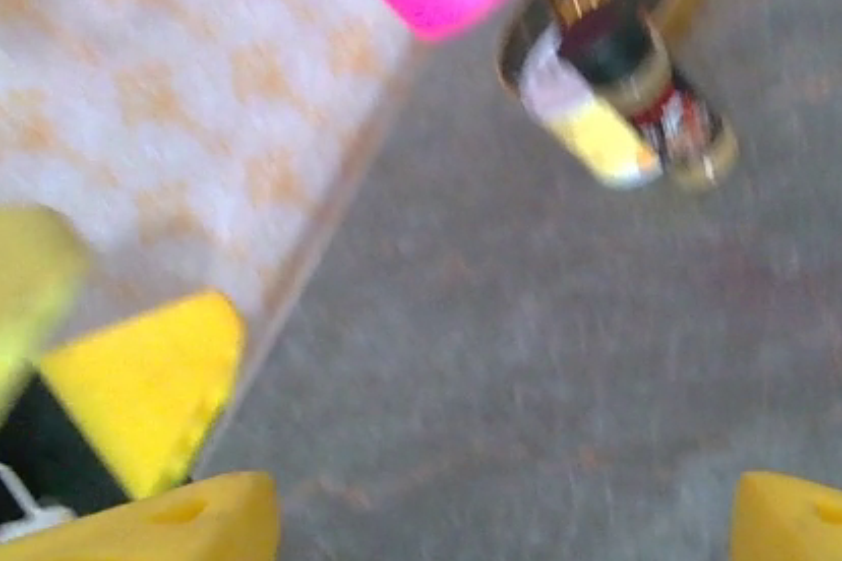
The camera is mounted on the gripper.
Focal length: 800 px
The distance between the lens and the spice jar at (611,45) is three hundred forty-six millimetres.
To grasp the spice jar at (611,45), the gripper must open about thirty-one millimetres.
